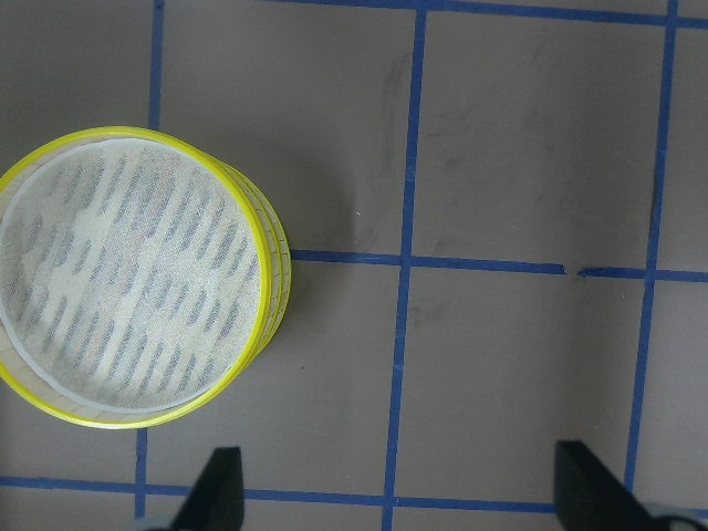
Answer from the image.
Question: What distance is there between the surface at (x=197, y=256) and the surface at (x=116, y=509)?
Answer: 291 millimeters

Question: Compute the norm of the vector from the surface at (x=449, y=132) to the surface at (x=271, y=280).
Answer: 226 millimeters

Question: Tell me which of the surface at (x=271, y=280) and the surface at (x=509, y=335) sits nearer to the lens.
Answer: The surface at (x=271, y=280)

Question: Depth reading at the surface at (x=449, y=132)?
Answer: 477 millimeters

